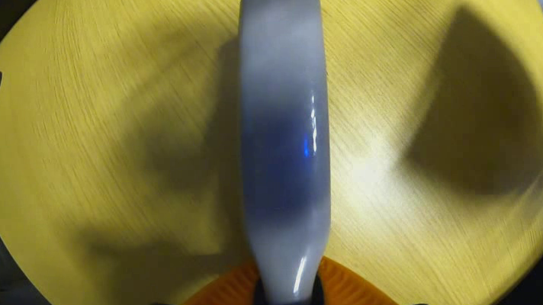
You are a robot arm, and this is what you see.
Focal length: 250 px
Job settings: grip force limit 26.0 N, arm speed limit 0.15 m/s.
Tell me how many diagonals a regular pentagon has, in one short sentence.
A regular pentagon has five diagonals.
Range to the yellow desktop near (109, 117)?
14.5 centimetres.
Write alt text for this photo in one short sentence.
A long, glossy grey object extends above a yellow wood-grain surface marked by dark shadows.
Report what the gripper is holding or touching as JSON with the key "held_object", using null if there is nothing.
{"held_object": "long, smooth, glossy grey object"}
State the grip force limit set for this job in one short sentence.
The grip force limit is 26.0 N.
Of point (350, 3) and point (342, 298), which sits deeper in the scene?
Point (350, 3).
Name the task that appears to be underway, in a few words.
Holding or moving an object over a table
